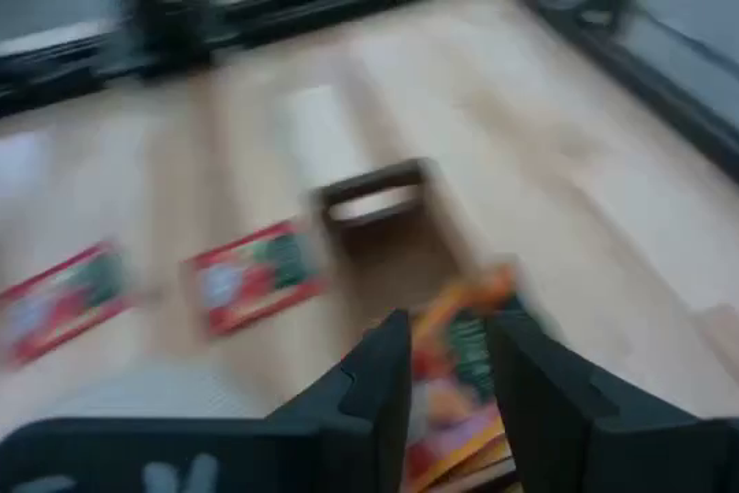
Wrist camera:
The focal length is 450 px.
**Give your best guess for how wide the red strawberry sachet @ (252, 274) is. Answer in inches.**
Maybe 2.8 in.

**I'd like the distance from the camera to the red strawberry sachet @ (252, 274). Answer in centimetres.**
Depth: 28.7 cm.

